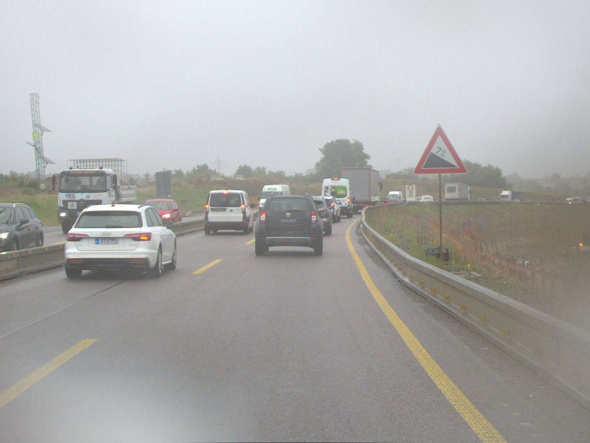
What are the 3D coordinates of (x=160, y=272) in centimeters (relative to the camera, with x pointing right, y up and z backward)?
(-242, -92, -2276)

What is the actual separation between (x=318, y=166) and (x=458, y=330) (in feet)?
42.4

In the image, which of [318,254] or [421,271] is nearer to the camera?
[421,271]

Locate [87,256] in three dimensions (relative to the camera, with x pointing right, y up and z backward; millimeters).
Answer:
(-3727, -624, -22651)

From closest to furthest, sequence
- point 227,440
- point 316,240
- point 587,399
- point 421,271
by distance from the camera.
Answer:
1. point 227,440
2. point 587,399
3. point 421,271
4. point 316,240

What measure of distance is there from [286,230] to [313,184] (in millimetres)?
5765

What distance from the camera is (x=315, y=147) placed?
27026 millimetres

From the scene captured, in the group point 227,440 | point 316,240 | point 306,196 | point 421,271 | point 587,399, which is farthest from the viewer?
point 316,240

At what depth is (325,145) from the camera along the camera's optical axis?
27.1 metres

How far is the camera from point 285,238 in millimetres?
32636

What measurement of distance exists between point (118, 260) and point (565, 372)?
44.5 ft

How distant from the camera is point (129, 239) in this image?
22.7 metres

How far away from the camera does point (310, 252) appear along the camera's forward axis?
27033 millimetres

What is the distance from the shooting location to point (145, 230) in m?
22.8

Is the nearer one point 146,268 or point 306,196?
point 146,268

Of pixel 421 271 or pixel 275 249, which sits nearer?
pixel 421 271

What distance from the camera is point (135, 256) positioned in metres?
22.7

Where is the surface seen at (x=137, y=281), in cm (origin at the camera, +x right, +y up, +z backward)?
(-284, -107, -2277)

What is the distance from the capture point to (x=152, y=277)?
2275 centimetres

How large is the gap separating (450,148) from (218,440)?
1951 cm

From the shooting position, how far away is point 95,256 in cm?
2264

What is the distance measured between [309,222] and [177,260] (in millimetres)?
10019

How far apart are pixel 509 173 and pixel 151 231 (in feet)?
26.9
